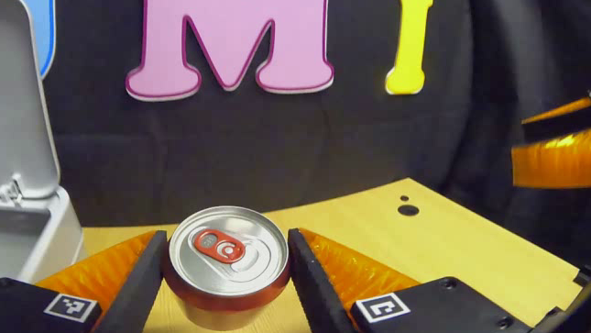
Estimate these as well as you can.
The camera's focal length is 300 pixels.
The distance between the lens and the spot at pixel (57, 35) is 28 cm.
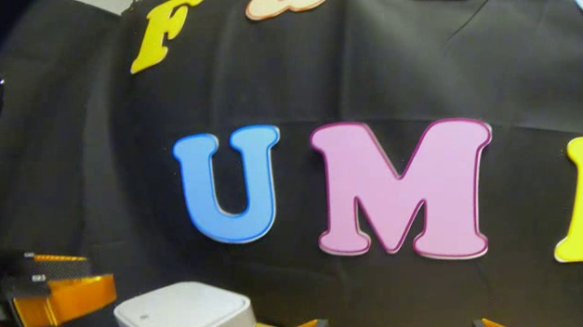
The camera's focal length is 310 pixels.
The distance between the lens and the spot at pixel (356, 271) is 60 cm.
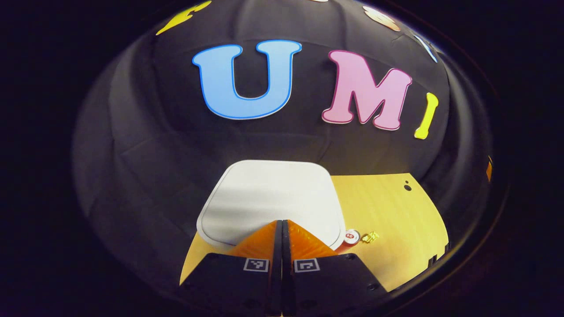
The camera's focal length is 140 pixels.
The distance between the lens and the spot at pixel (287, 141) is 54 cm.
